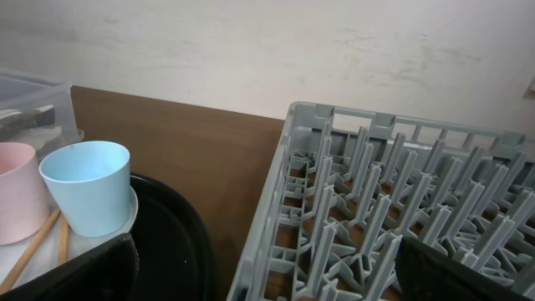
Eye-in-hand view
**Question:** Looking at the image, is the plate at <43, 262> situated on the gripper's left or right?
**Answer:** Left.

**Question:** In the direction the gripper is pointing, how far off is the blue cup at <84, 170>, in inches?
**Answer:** Approx. 7.3 in.

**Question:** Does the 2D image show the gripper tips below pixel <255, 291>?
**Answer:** No.

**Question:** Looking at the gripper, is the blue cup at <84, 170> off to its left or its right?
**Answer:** Left.

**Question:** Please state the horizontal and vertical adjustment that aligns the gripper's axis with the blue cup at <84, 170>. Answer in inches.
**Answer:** Left by 7.8 in, down by 2.9 in.

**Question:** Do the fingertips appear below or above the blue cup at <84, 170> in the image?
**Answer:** Below.

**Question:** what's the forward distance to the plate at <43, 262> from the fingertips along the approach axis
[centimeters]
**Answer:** Approx. 12.1 cm.

